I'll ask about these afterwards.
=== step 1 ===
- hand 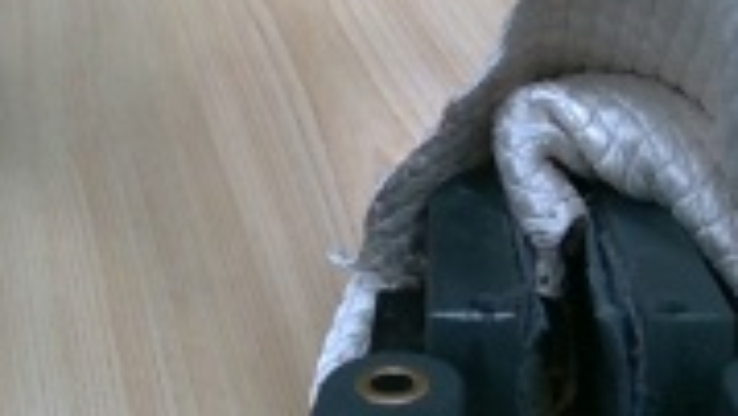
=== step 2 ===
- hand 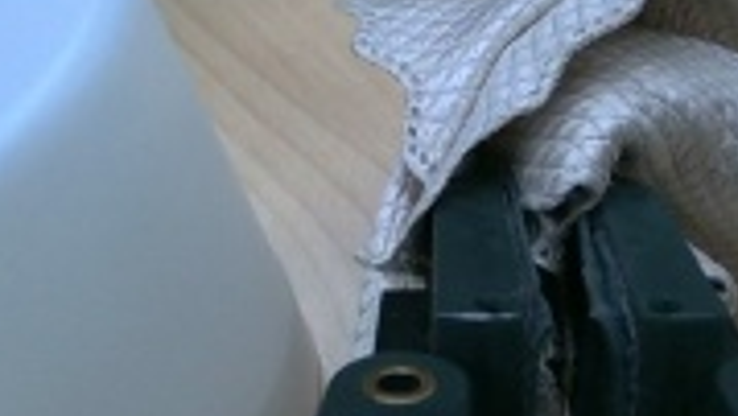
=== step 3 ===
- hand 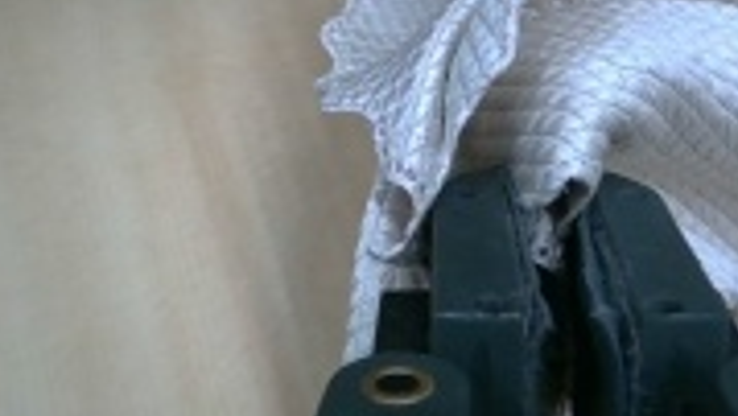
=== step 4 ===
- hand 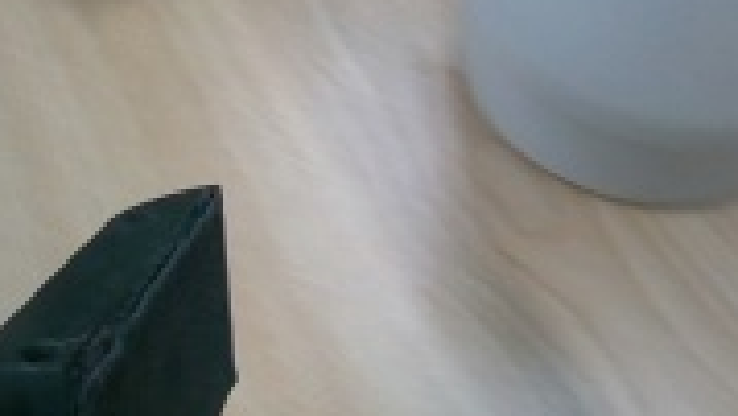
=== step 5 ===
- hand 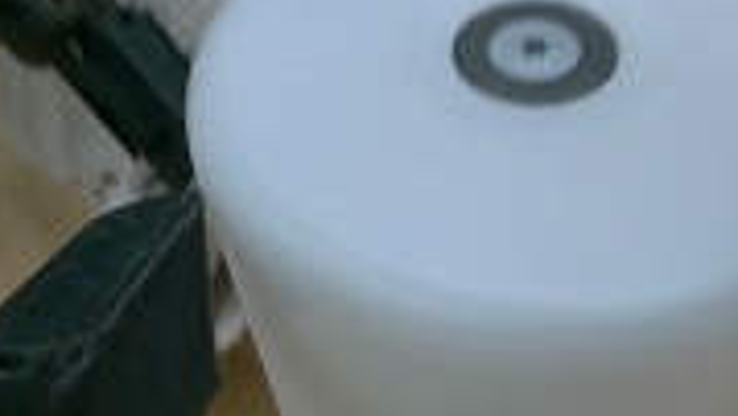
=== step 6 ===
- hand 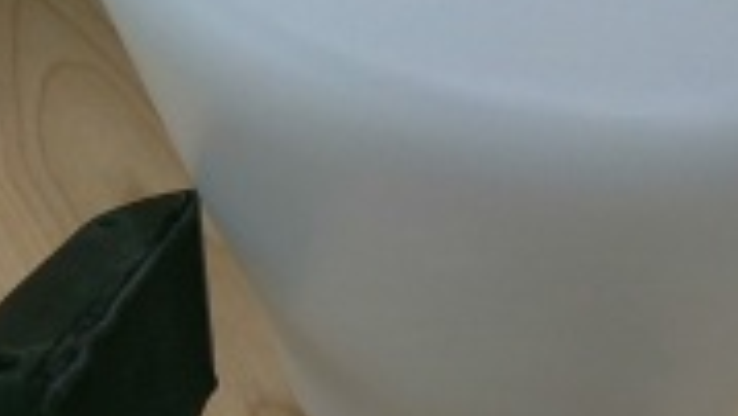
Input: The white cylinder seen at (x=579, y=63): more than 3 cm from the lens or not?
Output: yes
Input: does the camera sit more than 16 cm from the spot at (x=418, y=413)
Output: no
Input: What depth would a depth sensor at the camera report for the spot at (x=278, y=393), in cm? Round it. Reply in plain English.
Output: 17 cm from the camera.
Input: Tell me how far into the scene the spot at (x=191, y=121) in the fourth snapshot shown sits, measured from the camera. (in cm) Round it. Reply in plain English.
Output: Depth: 18 cm.
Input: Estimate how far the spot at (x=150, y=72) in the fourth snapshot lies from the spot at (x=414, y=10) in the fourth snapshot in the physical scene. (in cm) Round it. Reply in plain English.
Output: About 6 cm.
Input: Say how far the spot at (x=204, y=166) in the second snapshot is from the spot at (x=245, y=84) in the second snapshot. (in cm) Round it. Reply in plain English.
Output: 14 cm
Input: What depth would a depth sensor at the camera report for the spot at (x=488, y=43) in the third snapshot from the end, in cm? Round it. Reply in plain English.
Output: I'd say 16 cm.
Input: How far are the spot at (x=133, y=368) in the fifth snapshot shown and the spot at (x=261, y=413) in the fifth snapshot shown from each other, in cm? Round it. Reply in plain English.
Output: I'd say 14 cm.
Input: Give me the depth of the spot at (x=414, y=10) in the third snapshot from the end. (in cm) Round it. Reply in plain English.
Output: Estimated at 19 cm.
